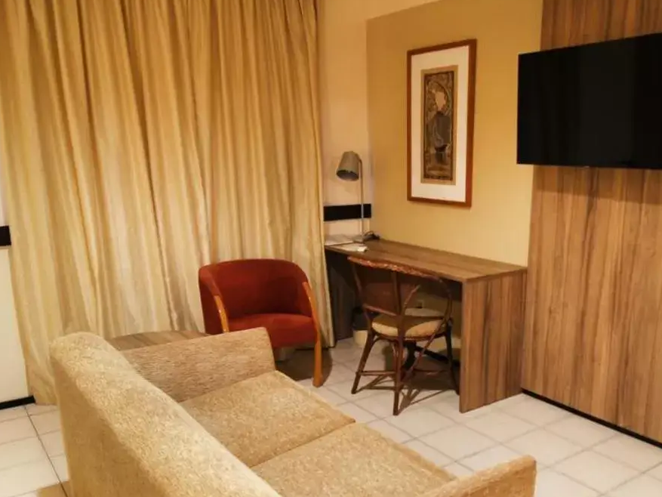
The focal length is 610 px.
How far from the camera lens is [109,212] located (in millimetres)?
3750

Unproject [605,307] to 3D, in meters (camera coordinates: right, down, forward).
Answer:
(1.42, 0.30, 2.97)

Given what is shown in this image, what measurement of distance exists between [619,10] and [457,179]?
135 centimetres

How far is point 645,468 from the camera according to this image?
8.58 ft

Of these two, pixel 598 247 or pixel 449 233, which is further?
pixel 449 233

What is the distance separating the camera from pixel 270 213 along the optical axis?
4.30m

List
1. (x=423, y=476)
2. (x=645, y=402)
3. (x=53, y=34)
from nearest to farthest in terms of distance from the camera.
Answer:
1. (x=423, y=476)
2. (x=645, y=402)
3. (x=53, y=34)

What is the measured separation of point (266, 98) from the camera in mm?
4201

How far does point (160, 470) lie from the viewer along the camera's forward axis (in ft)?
4.34

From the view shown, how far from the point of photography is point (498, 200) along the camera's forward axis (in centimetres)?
361

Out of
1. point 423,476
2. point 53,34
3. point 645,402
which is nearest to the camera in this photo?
point 423,476

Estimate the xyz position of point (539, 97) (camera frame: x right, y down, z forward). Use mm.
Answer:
(1080, -766, 3123)

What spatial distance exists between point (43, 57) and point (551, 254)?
2890 mm

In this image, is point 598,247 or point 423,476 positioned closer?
point 423,476

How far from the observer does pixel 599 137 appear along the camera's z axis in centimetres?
281

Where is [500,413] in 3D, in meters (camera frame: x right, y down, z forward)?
(0.97, 0.94, 3.29)

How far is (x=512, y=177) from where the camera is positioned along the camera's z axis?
3.50m

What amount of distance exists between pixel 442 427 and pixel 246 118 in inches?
91.2

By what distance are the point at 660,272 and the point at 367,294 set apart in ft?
5.07

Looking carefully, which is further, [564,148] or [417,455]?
[564,148]

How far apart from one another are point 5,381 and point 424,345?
2394 millimetres

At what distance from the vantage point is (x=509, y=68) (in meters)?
3.45

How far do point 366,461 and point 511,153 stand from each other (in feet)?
7.18
